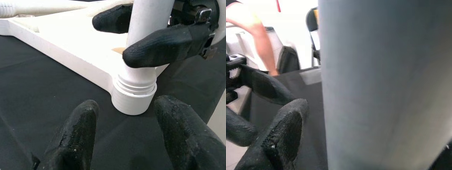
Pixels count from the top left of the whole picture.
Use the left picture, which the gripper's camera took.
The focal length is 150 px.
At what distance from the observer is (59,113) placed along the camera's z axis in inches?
7.38

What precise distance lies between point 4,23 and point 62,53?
169 millimetres

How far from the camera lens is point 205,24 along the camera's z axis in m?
0.121

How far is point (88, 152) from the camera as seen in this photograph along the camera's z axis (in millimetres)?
73

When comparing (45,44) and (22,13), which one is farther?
(22,13)

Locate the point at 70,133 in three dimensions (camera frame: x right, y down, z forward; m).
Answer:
(-0.018, 0.021, 0.066)

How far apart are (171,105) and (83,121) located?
1.82 inches

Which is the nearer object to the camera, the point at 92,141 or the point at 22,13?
the point at 92,141

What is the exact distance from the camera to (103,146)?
0.519 ft

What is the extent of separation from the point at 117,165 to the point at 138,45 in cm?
11.2

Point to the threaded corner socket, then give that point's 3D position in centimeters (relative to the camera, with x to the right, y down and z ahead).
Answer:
(132,103), at (2.3, 2.1, 18.2)

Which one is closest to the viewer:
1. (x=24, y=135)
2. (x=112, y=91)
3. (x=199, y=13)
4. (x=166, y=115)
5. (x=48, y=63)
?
(x=166, y=115)

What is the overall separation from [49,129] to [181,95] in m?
0.199

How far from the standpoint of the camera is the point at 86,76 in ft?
0.808

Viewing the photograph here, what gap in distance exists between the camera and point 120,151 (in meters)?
0.156

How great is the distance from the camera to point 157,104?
9.2cm

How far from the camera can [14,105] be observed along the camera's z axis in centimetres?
18.8

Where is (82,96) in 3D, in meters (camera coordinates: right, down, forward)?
(-0.043, 0.015, 0.214)
